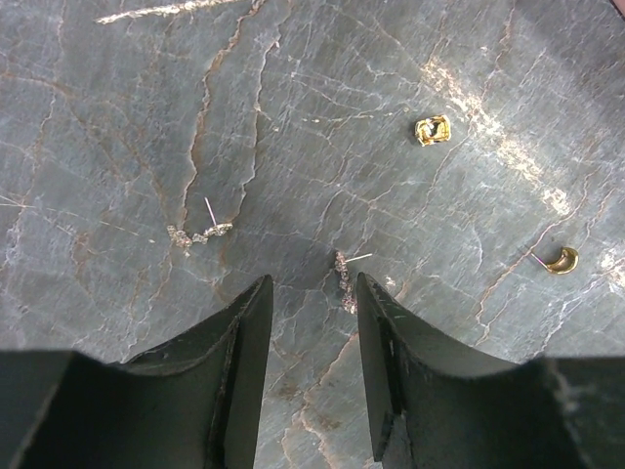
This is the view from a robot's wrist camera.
Find the distance between pixel <326, 74> and pixel <540, 78>.
[a] 7.6 cm [b] 14.0 cm
a
Find the distance between pixel <252, 135> and pixel <209, 87>.
2.2 cm
Find the distance between pixel <342, 42> and pixel <236, 78>.
[a] 6.6 cm [b] 3.9 cm
b
Estimate the camera's range to pixel <252, 135>.
[a] 14.1 cm [b] 26.7 cm [c] 50.5 cm [d] 7.5 cm
a
What's the depth of pixel <33, 153> in this frame?
[a] 7.3 cm [b] 14.3 cm
b
How far does pixel <342, 42> lie from the point of view of this shot?
[a] 2.8 cm [b] 6.1 cm [c] 28.7 cm [d] 13.3 cm
d
